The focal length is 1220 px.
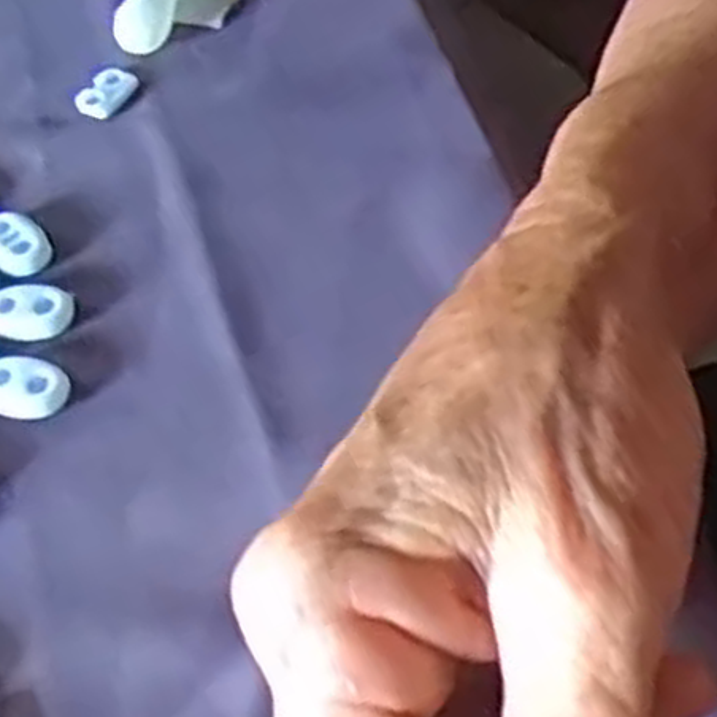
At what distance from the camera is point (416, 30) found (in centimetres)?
36.1

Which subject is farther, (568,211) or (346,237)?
(346,237)

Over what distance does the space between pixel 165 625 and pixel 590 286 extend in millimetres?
128

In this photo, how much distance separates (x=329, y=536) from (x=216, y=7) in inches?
9.53

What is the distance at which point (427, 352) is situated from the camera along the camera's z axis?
0.633 ft

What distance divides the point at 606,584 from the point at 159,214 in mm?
196

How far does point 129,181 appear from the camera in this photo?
1.104 feet

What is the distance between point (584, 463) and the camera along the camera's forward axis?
17.4 centimetres

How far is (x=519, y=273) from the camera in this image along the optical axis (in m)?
0.197

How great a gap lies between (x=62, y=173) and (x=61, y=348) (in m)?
0.057

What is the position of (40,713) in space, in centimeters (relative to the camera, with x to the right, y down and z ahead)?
(-6.5, 7.3, 26.1)

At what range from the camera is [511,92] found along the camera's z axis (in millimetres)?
597

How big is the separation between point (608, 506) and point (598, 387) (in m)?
0.019

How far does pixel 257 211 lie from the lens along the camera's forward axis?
32.7 centimetres

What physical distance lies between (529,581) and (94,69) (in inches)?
9.60

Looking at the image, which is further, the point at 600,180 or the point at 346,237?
the point at 346,237

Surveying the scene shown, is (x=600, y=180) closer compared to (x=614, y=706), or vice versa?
(x=614, y=706)

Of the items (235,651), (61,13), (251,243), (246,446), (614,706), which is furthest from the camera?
(61,13)

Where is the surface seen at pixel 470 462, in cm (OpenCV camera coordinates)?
(1.6, 1.5, 17.7)

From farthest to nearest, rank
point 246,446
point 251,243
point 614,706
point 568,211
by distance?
point 251,243, point 246,446, point 568,211, point 614,706

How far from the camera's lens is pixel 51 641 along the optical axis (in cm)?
26.9

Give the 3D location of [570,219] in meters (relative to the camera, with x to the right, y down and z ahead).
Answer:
(0.036, -0.024, 0.205)

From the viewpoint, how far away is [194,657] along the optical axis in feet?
0.856
